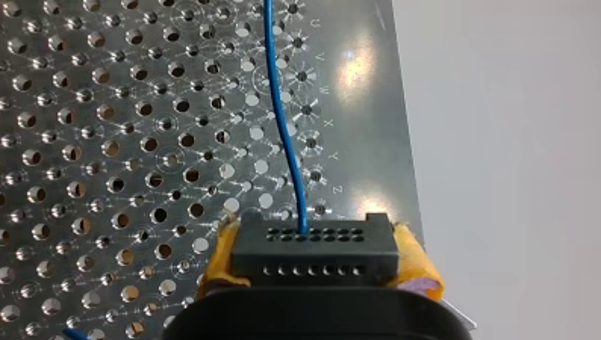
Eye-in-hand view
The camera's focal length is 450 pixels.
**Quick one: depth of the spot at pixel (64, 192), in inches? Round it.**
10 inches

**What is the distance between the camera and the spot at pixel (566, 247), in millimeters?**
299 millimeters

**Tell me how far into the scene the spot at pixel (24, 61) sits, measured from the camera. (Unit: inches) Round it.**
10 inches

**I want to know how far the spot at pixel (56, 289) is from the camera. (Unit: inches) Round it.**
10 inches

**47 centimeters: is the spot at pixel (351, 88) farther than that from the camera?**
Nope

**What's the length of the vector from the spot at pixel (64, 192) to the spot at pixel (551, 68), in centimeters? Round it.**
31 centimeters

